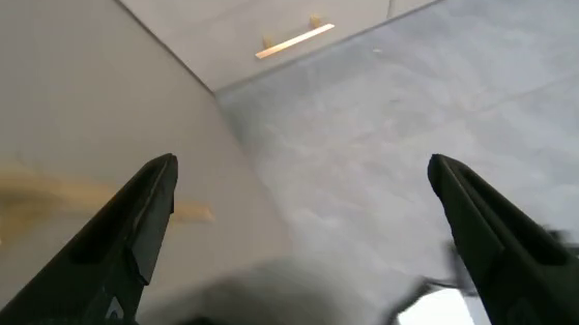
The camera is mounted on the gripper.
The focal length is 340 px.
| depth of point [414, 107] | 76.5 cm |
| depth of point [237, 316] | 74.1 cm |
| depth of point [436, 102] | 75.6 cm |
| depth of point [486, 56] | 76.1 cm |
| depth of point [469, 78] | 75.4 cm |
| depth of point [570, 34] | 72.8 cm |
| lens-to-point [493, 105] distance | 72.3 cm |
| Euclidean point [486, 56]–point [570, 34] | 16.0 cm |
